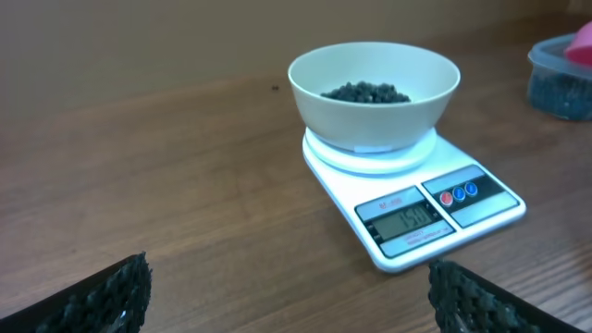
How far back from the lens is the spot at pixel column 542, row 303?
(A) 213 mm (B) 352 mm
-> A
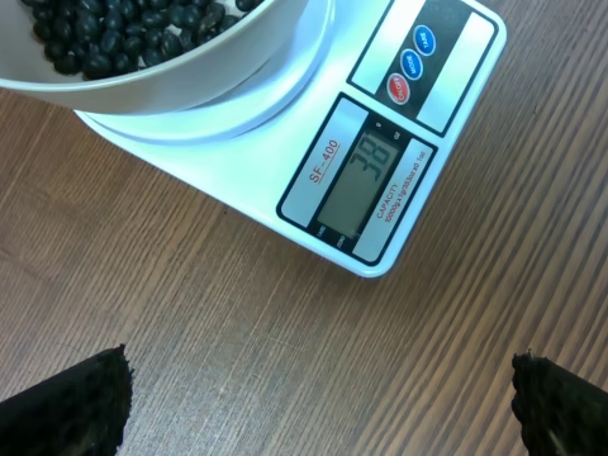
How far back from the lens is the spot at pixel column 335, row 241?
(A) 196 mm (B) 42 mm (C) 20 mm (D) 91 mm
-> A
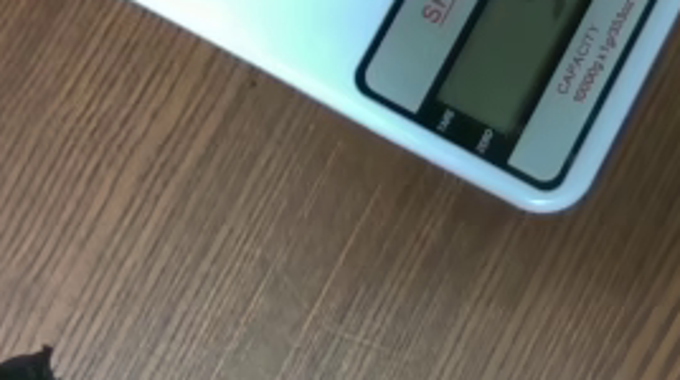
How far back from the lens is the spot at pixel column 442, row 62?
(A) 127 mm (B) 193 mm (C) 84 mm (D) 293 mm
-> B
